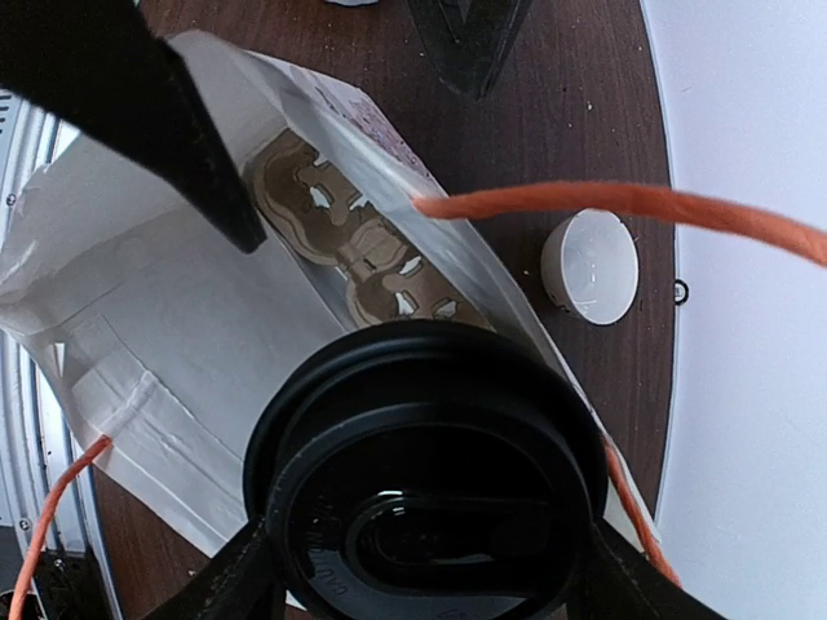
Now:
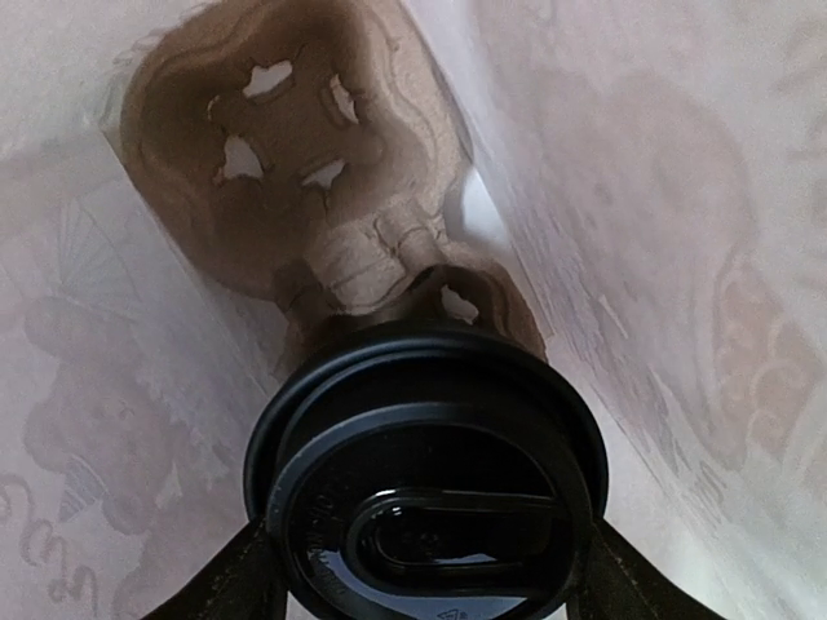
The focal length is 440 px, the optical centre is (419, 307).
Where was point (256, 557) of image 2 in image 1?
on the gripper
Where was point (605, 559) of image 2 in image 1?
on the gripper
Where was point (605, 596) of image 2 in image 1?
on the gripper
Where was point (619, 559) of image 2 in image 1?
on the gripper
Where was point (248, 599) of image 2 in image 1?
on the gripper
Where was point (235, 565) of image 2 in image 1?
on the gripper
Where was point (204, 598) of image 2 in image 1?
on the gripper
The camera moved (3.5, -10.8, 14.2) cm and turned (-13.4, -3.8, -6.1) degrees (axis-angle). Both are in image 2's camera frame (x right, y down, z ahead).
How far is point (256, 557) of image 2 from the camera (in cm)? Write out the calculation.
Match in image 1: it moves with the camera, so can't triangulate
Estimated depth ≈ 7.0 cm
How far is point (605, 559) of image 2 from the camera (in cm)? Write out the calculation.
Match in image 1: it moves with the camera, so can't triangulate
Estimated depth ≈ 6.8 cm
